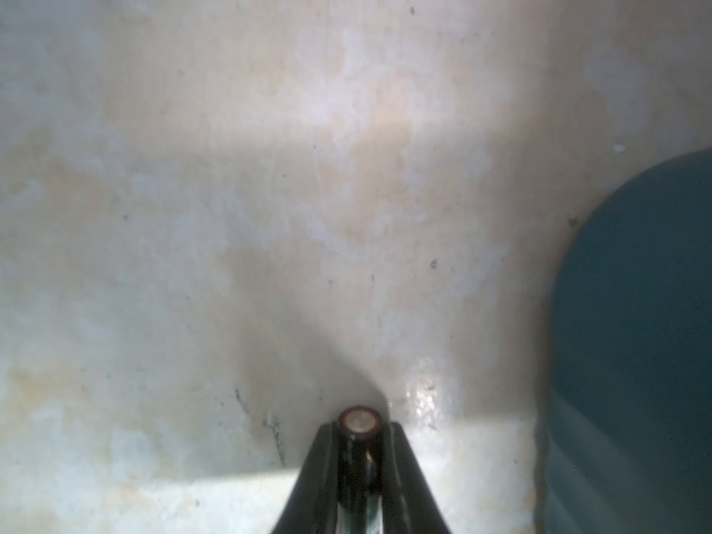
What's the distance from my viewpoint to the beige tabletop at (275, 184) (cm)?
About 8.3 cm from the camera.
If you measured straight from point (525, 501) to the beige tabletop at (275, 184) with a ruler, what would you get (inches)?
The distance is about 5.1 in.
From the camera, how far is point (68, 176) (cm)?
Close to 8.1 cm.
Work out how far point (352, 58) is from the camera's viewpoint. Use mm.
I'd say 78 mm.
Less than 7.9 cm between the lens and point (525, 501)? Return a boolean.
False
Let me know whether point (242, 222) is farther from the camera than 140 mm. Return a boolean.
False
